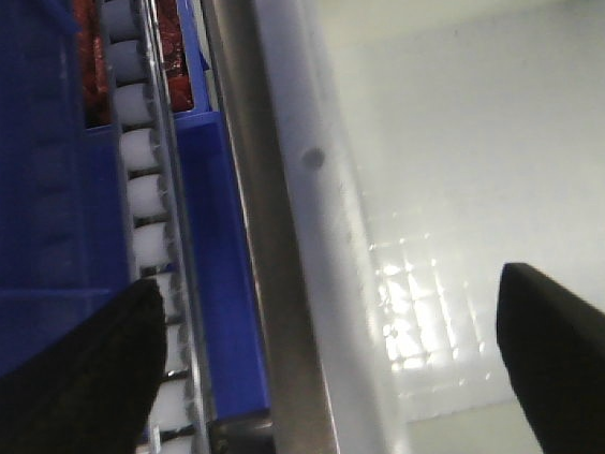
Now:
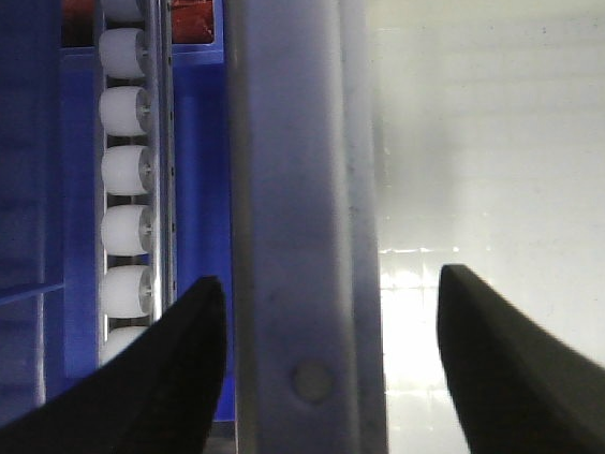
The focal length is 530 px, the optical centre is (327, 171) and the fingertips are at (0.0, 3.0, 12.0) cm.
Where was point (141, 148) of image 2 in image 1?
[156, 176]
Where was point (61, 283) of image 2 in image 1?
[105, 289]
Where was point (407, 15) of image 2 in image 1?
[352, 35]
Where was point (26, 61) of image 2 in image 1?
[57, 121]
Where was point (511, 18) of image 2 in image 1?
[431, 28]
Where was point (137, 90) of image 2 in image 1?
[148, 131]
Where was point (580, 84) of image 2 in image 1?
[495, 69]
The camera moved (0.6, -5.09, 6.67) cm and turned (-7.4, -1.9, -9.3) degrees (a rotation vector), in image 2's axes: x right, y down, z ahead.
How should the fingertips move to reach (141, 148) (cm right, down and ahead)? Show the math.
In image 1: (156, 176)
Lens distortion: small
Corrected for the turn = (156, 176) rotated by (7.4, 1.9, 9.3) degrees = (180, 81)
Parallax in y = 81 - 148 = -67 px
Pixels from centre = 81 - 171 = -90 px
Depth = (focal length · move down - pixels from centre · move ahead) / parallax = (530 · (-5.09) - (-90) · 6.67) / (-67) = (-2697.7 - (-600.3)) / (-67) = -2097.4 / (-67) = 31.3 cm
Right of the camera = (x - centre x) · depth / focal length = (141 - 327) · 31.3 / 530 = -11.0 cm
Down from the camera = (y - centre y) · depth / focal length = (148 - 171) · 31.3 / 530 = -1.4 cm
Offset = (right, down, depth) - fingertips = (-11.0, -1.4, 31.3) - (0.0, 3.0, 12.0) = (-11.0, -4.4, 19.3) cm
If I closed now, would that point be between the fingertips? no
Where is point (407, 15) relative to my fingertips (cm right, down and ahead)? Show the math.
In image 1: (352, 35)
Lens distortion: small
Corrected for the turn = (352, 35) rotated by (7.4, 1.9, 9.3) degrees = (399, -33)
Parallax in y = -33 - 15 = -48 px
Pixels from centre = -33 - 171 = -204 px
Depth = (focal length · move down - pixels from centre · move ahead) / parallax = (530 · (-5.09) - (-204) · 6.67) / (-48) = (-2697.7 - (-1360.68)) / (-48) = -1337.02 / (-48) = 27.9 cm
Right of the camera = (x - centre x) · depth / focal length = (407 - 327) · 27.9 / 530 = 4.2 cm
Down from the camera = (y - centre y) · depth / focal length = (15 - 171) · 27.9 / 530 = -8.2 cm
Offset = (right, down, depth) - fingertips = (4.2, -8.2, 27.9) - (0.0, 3.0, 12.0) = (4.2, -11.2, 15.9) cm
If I closed now, would that point be between the fingertips? no
